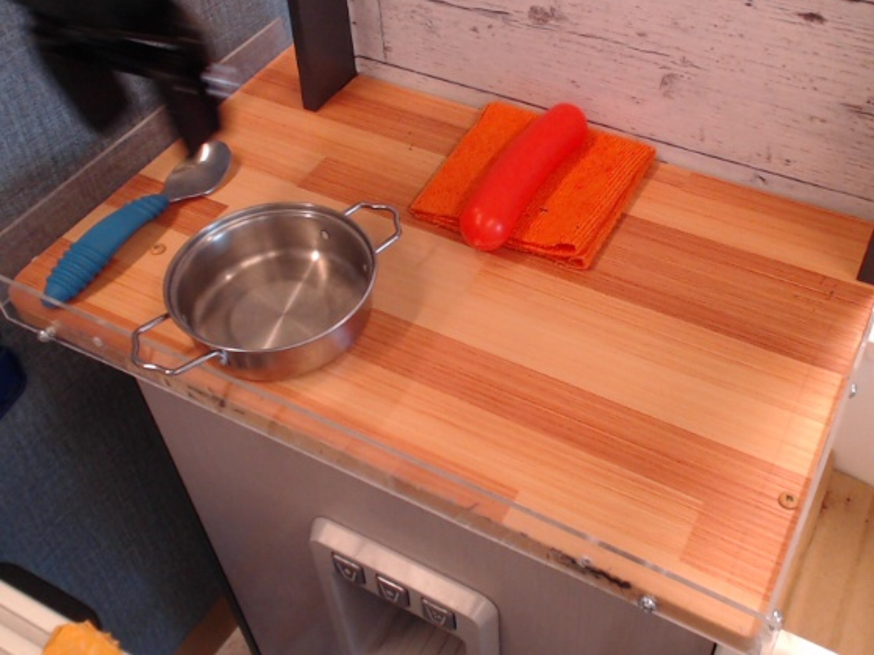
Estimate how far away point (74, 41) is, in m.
0.408
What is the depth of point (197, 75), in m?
0.383
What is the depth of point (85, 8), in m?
0.375
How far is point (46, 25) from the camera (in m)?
0.408
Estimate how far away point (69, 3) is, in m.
0.378
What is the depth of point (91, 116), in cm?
43.1
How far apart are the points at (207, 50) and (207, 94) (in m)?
0.020
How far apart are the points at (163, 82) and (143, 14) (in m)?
0.029
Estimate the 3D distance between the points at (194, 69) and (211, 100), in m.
0.018
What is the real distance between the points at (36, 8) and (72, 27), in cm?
1.6
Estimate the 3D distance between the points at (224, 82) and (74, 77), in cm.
7.9
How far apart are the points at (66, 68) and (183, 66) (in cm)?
6.9
